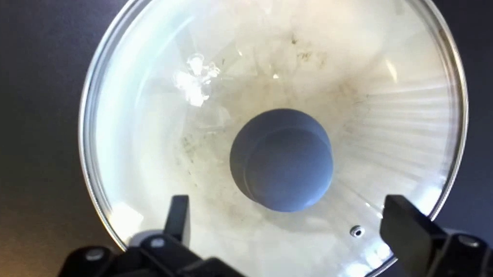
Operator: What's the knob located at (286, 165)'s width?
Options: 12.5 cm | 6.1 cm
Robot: 6.1 cm
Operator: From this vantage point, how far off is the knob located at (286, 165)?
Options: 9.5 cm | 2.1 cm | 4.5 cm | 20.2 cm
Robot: 20.2 cm
